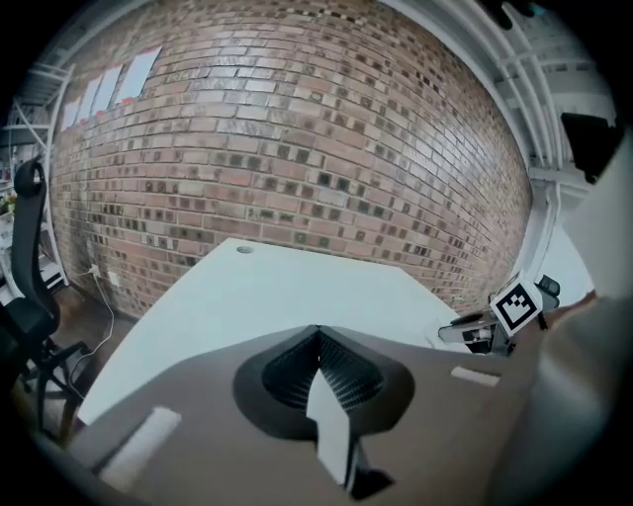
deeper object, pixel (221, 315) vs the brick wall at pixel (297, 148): The brick wall at pixel (297, 148).
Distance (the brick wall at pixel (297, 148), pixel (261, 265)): 0.420 m.
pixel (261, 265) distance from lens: 0.402 m.
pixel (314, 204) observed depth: 0.549 m.
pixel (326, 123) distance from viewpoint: 0.443 m.
